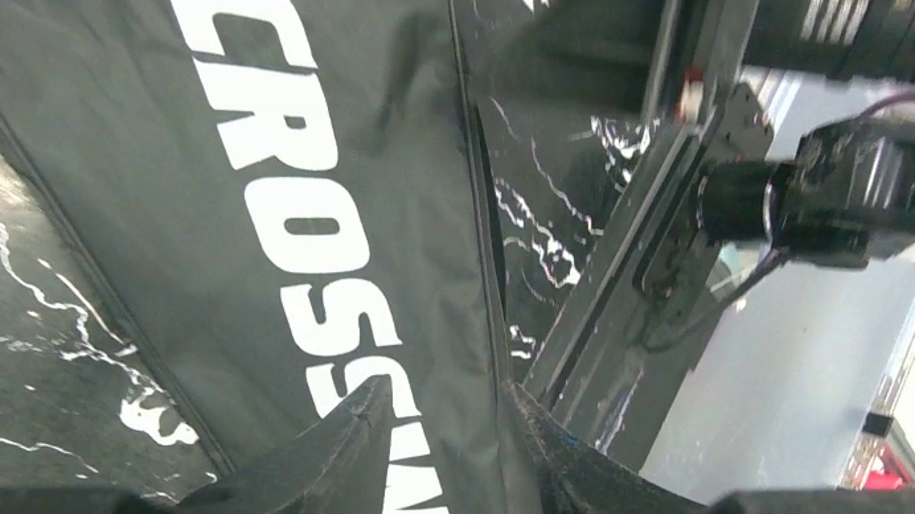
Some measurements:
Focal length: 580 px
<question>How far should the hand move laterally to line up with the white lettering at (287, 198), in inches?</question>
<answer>Left 2.8 inches.</answer>
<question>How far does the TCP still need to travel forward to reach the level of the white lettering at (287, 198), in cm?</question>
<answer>~12.3 centimeters.</answer>
